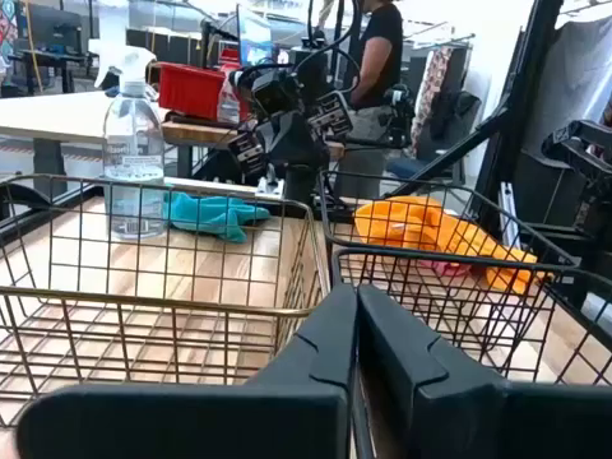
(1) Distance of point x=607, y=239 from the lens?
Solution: About 0.784 m
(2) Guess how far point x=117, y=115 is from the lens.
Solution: About 0.563 m
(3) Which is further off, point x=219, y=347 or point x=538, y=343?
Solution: Point x=538, y=343
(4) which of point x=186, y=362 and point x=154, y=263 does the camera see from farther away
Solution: Point x=154, y=263
